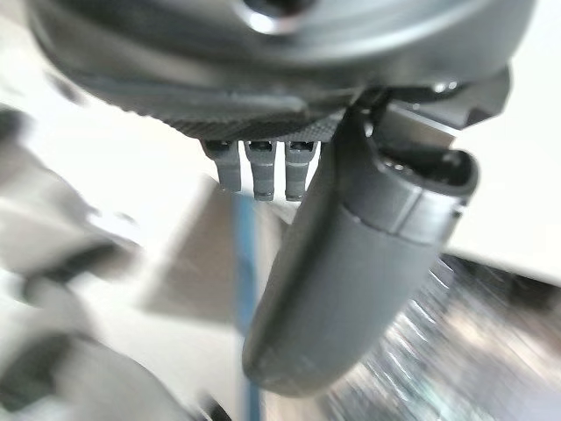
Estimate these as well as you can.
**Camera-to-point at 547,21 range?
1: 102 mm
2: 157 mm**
1

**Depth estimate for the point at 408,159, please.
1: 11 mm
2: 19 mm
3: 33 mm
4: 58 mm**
4

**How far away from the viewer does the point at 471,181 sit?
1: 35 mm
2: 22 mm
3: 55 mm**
3

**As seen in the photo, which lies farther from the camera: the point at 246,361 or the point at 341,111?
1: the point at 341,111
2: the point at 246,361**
2

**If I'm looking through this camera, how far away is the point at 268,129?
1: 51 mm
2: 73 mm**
2

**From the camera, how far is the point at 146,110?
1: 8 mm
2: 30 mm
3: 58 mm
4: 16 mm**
3

